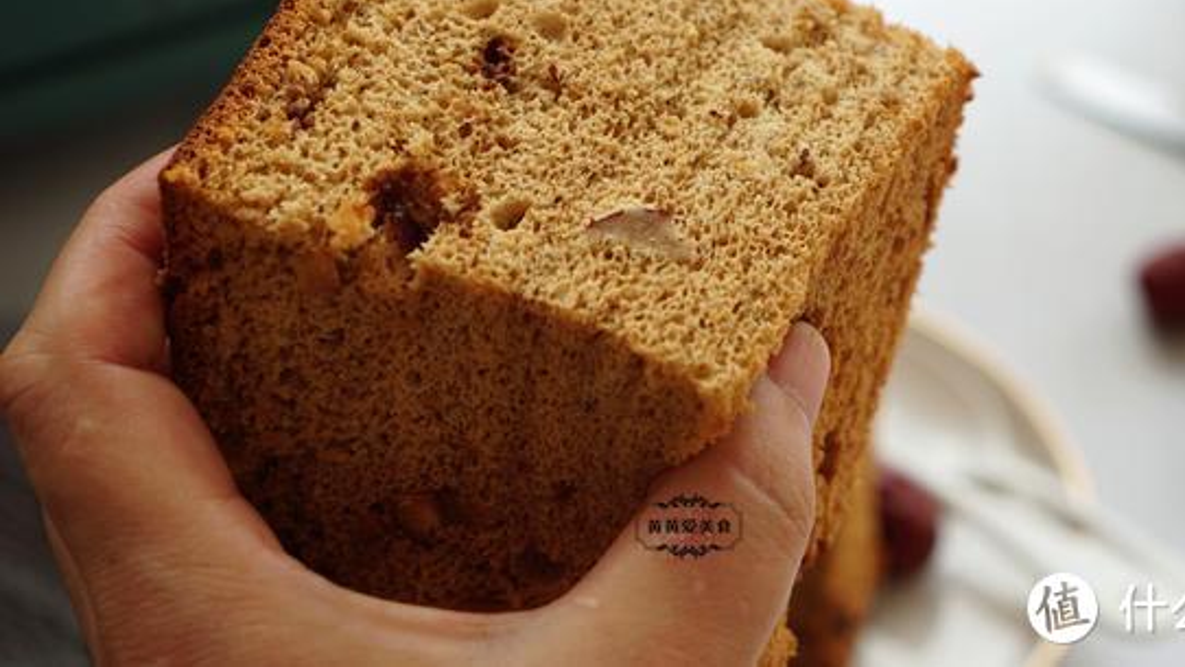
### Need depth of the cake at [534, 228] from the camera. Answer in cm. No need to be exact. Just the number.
30

